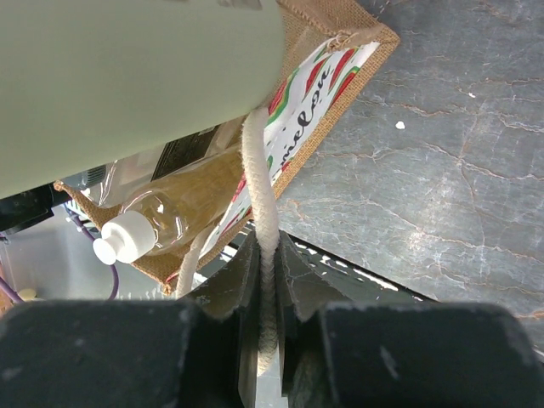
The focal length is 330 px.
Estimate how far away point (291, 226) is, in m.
0.37
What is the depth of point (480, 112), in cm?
25.2
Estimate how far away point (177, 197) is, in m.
0.22
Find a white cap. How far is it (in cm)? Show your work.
Position in the image: (127, 238)
Opposite edges: (97, 256), (149, 223)
Span in the image = √((149 − 97)² + (256 − 223)²) = 62 px
Real span ≈ 3.7 cm
Depth = focal length × real span / span in the image = 330 × 3.7 / 62 = 19.7 cm
